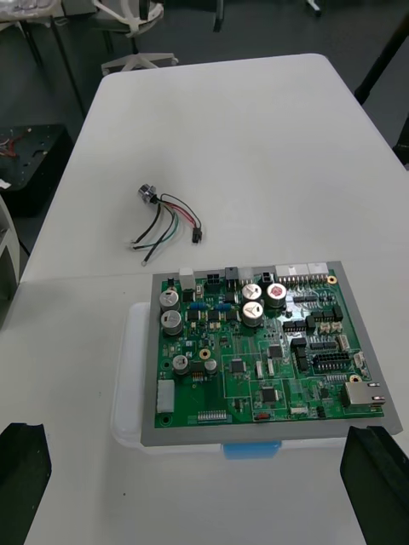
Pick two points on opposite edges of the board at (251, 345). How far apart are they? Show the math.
Actual size ≈ 17.2 cm
Edge pixels: (158, 349), (358, 342)
Size in pixels = √((358 − 158)² + (349 − 342)²) = 200 px
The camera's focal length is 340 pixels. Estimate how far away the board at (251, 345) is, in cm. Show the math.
Distance from the camera = focal length × actual size ÷ size in pixels = 340 × 17.2 ÷ 200 = 29.2 cm
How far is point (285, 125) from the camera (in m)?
0.800
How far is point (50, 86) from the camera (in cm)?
289.4
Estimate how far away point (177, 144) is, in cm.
78.4
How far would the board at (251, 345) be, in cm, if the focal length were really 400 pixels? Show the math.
Distance from the camera = focal length × actual size ÷ size in pixels = 400 × 17.2 ÷ 200 = 34.4 cm
